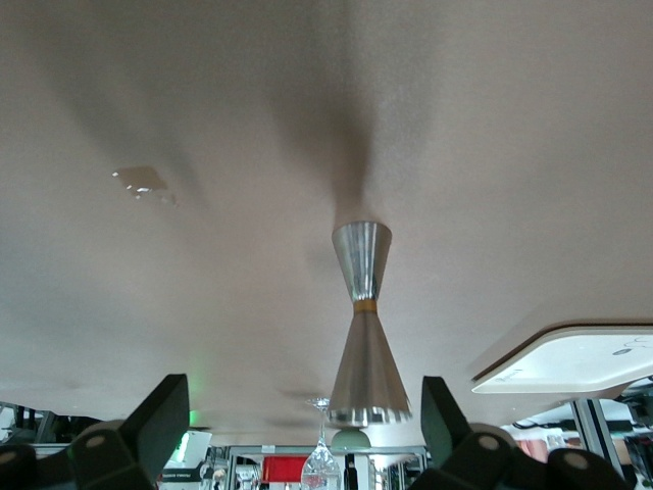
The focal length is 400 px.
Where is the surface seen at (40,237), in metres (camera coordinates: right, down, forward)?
(-0.199, -0.008, 0.269)

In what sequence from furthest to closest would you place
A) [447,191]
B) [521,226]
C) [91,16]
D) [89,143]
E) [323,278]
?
[323,278] > [521,226] > [447,191] > [89,143] > [91,16]

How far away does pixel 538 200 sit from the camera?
0.771ft

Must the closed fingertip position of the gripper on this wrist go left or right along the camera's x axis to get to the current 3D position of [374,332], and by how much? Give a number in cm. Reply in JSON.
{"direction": "right", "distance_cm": 3.6}

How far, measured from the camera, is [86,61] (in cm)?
15.7

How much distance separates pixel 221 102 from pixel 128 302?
0.27m

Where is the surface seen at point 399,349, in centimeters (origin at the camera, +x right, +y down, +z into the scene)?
(8.7, 12.6, 49.5)

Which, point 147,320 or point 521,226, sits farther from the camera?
point 147,320

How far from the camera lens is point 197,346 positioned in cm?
48.6

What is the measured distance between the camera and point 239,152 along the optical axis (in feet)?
0.66

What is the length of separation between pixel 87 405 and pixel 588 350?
96.8 cm

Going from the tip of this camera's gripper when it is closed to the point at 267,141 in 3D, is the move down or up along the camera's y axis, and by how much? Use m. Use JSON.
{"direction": "up", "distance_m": 0.115}

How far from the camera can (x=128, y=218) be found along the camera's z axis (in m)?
0.25

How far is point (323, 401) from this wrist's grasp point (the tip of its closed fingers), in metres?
0.69

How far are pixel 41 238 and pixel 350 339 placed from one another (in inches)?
8.79

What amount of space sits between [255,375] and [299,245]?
15.77 inches

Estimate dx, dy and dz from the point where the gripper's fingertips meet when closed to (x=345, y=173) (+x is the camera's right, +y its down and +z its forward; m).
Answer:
(0.019, -0.104, 0.050)

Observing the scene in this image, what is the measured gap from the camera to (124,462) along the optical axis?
0.304 feet

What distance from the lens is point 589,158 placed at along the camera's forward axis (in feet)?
0.67

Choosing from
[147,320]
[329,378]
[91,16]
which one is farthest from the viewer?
[329,378]

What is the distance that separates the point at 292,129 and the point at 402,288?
0.638 ft

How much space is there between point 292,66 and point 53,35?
9.0 centimetres

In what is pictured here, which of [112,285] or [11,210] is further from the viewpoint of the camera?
[112,285]

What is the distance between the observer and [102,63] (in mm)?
158

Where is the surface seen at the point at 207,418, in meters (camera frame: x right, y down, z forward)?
(-0.317, 0.437, 1.020)

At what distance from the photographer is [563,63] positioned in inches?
6.22

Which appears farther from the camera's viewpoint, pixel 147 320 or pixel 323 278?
pixel 147 320
